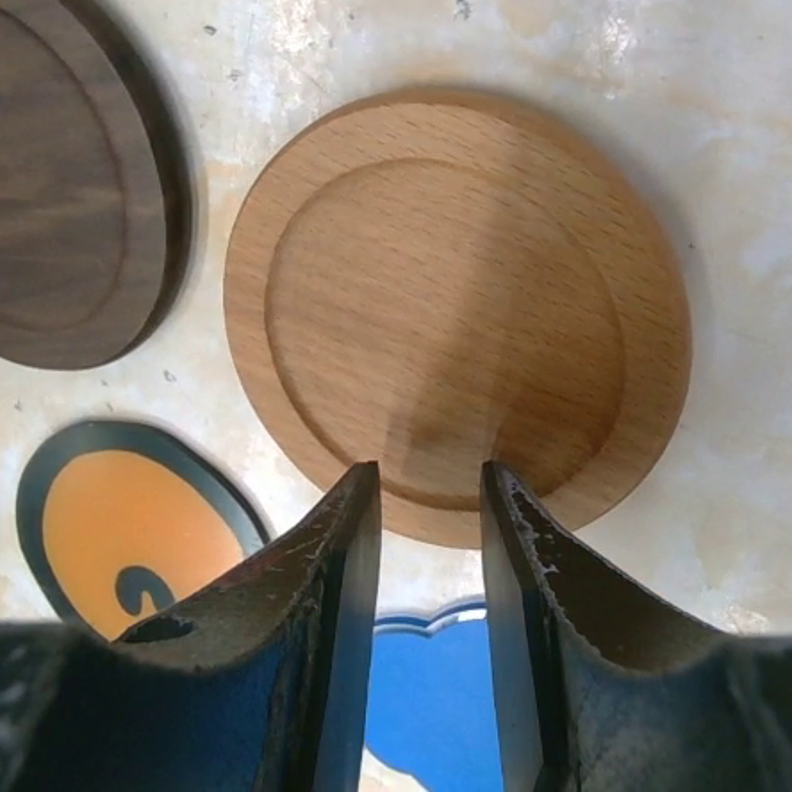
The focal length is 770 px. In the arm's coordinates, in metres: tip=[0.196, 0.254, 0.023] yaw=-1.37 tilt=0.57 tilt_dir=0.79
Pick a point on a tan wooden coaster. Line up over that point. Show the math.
Tan wooden coaster: at (459, 332)
Where the gripper would land: (442, 460)
Error right in the picture ≈ 0.004 m
Error up in the picture ≈ 0.028 m
Picture right, in the arm's axes = (cos(yaw), sin(yaw)) = (cos(-1.37), sin(-1.37)) = (0.199, -0.980)
Picture up, in the arm's axes = (-sin(yaw), cos(yaw)) = (0.980, 0.199)
Move = error right × picture right + error up × picture up = 0.004 × (0.199, -0.980) + 0.028 × (0.980, 0.199) = (0.028, 0.002) m
New position = tip + move = (0.196, 0.254) + (0.028, 0.002) = (0.224, 0.256) m
Distance to move = √(0.028² + 0.002²) = 0.028 m
Already lined up (within 0.02 m)? 0.028 ≥ 0.02, so no
